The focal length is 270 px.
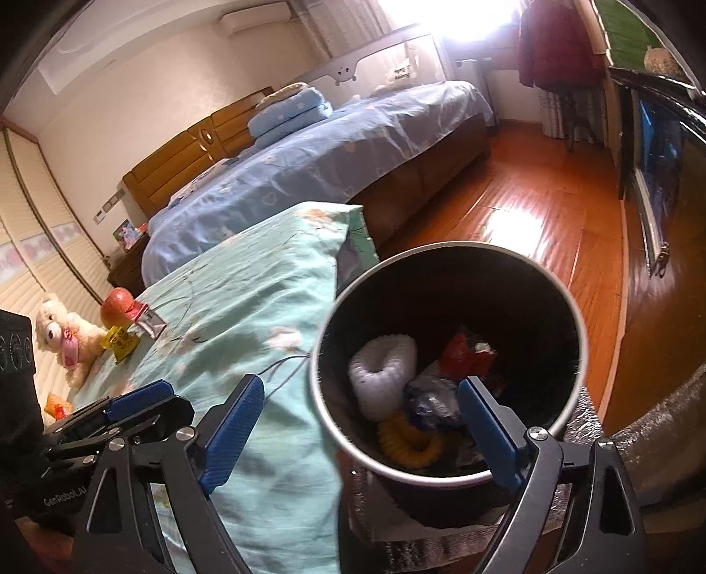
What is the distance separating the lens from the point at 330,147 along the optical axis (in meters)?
0.699

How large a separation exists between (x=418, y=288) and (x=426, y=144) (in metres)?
0.942

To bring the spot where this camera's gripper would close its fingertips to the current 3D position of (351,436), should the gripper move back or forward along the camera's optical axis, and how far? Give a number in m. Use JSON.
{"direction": "forward", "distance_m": 0.031}

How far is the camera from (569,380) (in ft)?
0.410

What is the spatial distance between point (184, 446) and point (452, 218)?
1163 millimetres

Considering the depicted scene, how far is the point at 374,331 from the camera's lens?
25.6cm

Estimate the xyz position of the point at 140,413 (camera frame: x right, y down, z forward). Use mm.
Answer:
(-113, 57, 98)

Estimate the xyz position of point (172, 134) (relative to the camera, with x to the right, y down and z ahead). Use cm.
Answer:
(-174.9, -158.2, 173.4)

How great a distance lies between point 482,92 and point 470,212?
4.330 feet

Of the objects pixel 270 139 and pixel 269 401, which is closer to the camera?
pixel 269 401

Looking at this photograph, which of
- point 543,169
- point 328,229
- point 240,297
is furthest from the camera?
point 543,169

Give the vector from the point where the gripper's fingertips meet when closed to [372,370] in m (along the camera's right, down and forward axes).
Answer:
(0.011, 0.020, 0.096)

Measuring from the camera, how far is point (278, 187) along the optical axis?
638 mm

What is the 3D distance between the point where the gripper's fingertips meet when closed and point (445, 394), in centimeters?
9.9

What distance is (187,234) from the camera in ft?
1.800

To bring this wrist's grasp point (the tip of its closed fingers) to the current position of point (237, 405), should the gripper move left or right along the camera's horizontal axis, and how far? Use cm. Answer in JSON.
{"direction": "left", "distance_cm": 4.7}

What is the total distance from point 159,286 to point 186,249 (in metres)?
0.129

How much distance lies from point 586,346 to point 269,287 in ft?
0.873

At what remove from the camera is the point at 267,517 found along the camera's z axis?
0.359 ft

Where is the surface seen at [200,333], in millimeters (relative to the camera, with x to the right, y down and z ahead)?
(-168, 32, 254)

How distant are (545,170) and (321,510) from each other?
5.468ft

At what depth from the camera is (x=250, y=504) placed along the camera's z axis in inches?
4.52

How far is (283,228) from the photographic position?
0.354 metres

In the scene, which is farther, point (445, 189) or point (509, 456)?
point (445, 189)

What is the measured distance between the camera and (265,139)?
4.928ft

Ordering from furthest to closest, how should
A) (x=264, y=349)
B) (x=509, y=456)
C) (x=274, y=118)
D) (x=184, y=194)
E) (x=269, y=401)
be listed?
(x=184, y=194)
(x=274, y=118)
(x=264, y=349)
(x=269, y=401)
(x=509, y=456)

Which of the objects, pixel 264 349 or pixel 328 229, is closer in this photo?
pixel 264 349
